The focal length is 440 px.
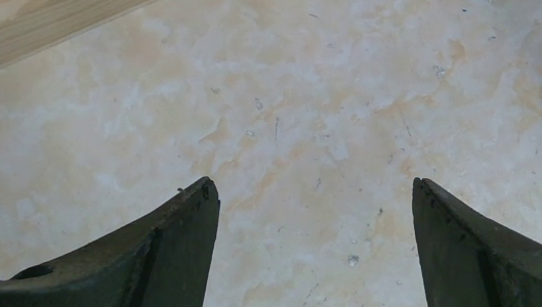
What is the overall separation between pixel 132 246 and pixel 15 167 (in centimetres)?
33.1

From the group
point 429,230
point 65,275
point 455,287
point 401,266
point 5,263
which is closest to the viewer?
point 65,275

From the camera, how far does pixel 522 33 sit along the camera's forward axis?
360mm

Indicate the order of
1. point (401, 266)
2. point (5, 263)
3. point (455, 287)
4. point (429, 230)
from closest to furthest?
point (455, 287)
point (429, 230)
point (401, 266)
point (5, 263)

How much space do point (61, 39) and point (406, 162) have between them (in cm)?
30.4

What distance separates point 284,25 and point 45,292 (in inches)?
13.53

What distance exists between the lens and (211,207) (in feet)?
0.473

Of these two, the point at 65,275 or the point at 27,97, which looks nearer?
the point at 65,275

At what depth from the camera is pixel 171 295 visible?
0.105 m

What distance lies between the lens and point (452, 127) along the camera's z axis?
352mm

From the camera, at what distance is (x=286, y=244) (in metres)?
0.348

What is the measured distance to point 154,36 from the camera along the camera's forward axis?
1.257 feet

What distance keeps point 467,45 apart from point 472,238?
1.047ft

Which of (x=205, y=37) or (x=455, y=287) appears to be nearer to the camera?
(x=455, y=287)

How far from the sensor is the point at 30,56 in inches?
15.26

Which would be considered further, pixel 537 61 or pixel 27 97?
pixel 27 97

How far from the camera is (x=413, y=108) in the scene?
1.171 ft

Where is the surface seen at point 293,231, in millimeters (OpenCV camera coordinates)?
(18, 61, 349)

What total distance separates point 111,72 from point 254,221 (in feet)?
0.569

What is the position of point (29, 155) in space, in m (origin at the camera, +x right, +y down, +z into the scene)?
(-0.193, 0.001, 0.375)

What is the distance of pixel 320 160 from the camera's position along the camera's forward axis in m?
0.356

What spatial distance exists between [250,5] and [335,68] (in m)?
0.093

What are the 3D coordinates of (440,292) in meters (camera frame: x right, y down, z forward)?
(0.045, 0.037, 0.116)
